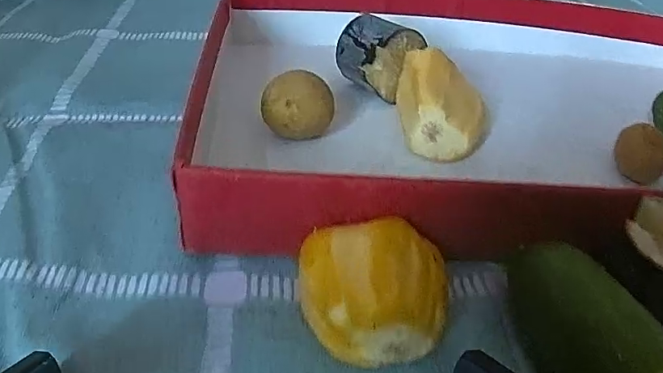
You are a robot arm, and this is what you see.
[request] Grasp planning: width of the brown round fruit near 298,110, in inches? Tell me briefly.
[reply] Close to 1.2 in.
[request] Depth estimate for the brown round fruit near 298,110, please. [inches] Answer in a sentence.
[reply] I'd estimate 9.2 in.
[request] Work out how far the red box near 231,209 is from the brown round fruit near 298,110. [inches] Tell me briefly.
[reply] Roughly 2.7 in.
